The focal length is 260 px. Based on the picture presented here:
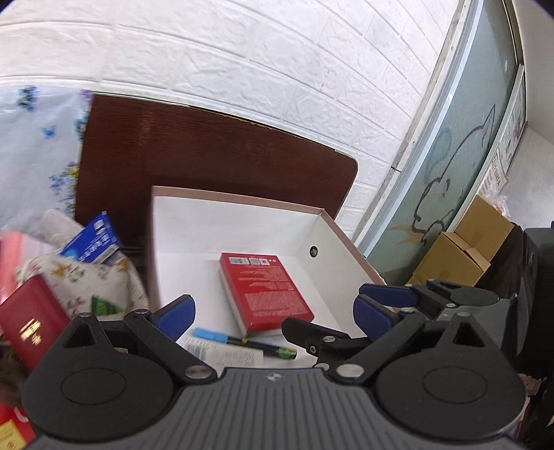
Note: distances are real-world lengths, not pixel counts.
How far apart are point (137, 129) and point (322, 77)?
0.319 meters

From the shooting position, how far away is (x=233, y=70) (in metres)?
0.316

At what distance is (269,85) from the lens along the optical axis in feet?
1.176

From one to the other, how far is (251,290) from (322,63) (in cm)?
39.2

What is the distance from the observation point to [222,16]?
0.825ft

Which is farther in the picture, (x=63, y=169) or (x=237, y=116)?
(x=237, y=116)

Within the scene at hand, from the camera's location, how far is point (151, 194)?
0.982ft

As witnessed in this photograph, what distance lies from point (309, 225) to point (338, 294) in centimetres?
14.0

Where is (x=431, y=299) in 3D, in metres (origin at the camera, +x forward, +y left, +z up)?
(0.165, -0.121, -0.050)

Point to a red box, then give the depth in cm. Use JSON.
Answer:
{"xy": [265, 293], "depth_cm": 34.8}

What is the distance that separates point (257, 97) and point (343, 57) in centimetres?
19.1

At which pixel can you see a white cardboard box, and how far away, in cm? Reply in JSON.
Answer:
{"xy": [229, 201], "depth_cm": 37.8}

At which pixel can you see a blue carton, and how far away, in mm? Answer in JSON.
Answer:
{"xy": [92, 242], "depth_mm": 256}

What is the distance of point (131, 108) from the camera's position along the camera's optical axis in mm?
250

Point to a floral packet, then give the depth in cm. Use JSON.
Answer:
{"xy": [80, 280], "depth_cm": 20.8}

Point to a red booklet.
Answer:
(31, 325)

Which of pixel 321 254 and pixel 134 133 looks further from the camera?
pixel 321 254

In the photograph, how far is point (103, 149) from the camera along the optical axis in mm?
260

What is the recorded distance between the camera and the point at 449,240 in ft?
3.500

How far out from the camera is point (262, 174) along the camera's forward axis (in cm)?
40.8

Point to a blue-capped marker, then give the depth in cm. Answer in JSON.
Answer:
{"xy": [242, 341], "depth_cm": 30.3}

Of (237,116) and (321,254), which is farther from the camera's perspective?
(321,254)

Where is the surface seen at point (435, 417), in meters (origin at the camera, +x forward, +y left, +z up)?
(0.037, -0.036, -0.040)
